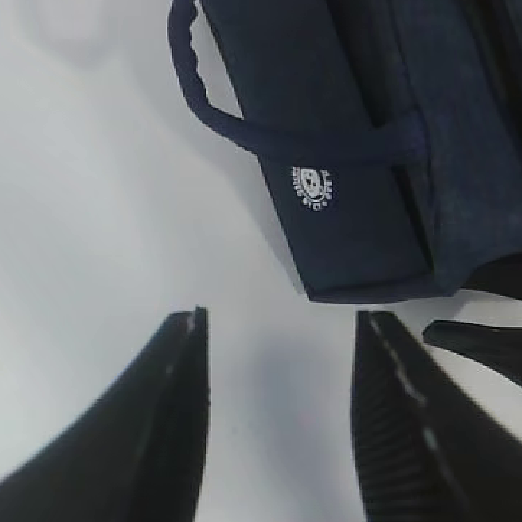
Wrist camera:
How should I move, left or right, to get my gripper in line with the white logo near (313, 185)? Right
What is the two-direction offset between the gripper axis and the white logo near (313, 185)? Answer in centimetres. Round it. Right: 2 cm; down: 5 cm
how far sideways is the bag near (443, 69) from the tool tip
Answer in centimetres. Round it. Right: 7 cm
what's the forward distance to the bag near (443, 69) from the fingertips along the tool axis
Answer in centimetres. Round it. 19 cm
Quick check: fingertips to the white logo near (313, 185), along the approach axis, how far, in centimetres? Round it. 22 cm
